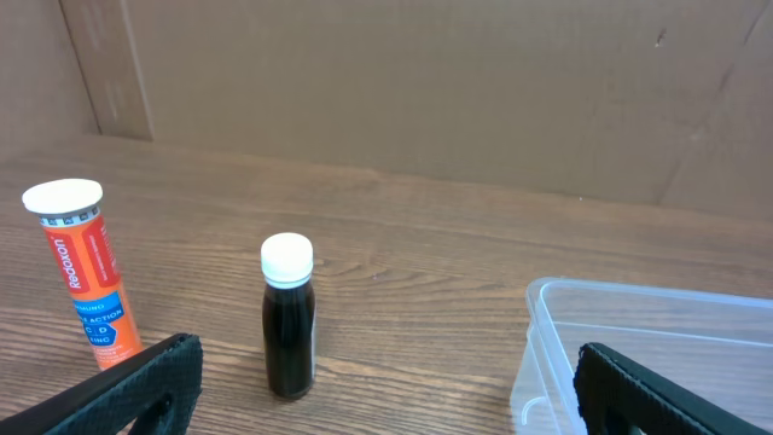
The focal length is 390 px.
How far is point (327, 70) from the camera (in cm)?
55.0
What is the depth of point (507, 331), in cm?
34.3
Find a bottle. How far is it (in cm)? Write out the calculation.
Position in the image: (285, 249)
Edges: (262, 316), (314, 315)
Size in the image = √((314 - 262)² + (316 - 315)²) = 52 px
Actual size ≈ 3.1 cm
Distance = focal length × actual size / size in the image = 390 × 3.1 / 52 = 23.2 cm
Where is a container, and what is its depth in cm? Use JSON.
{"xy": [696, 334], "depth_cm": 25.7}
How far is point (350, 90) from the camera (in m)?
0.560
